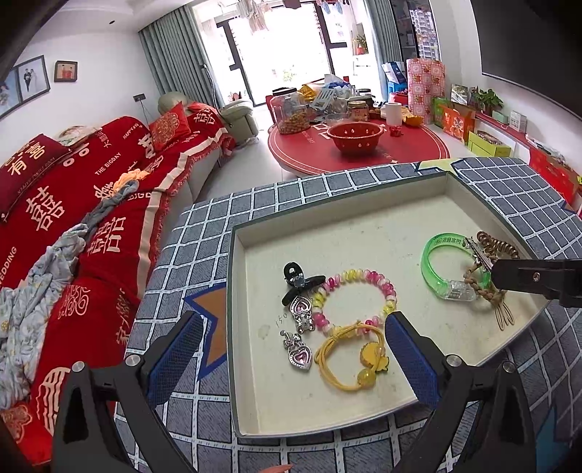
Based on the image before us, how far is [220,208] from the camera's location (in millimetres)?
352

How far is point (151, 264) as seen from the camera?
760 mm

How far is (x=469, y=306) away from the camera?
5.81 inches

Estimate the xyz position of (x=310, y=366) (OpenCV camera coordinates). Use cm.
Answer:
(1.3, 9.0, 15.5)

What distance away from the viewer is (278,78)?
11.123 feet

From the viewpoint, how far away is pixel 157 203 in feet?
2.864

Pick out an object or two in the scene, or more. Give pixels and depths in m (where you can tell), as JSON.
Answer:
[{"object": "round red table", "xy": [328, 161], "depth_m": 0.643}, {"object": "red-covered sofa", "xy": [91, 237]}, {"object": "shallow cream tray", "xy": [364, 233], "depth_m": 0.237}, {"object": "pink-yellow bead bracelet", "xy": [358, 302]}, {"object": "yellow hair tie", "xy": [349, 360]}]

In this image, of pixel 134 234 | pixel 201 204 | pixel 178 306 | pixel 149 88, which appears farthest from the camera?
pixel 149 88

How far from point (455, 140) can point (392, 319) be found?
229.7 cm

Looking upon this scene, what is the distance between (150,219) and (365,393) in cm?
98.1

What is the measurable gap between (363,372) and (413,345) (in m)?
0.076

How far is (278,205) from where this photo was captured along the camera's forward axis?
0.324 meters

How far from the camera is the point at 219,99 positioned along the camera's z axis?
2.448 metres

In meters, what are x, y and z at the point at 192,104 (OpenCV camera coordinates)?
(-1.156, -1.648, 1.981)

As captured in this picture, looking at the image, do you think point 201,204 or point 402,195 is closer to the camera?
point 402,195

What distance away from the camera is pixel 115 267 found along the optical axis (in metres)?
0.606

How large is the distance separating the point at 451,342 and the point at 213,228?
0.326 meters

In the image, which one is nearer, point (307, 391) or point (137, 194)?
point (307, 391)
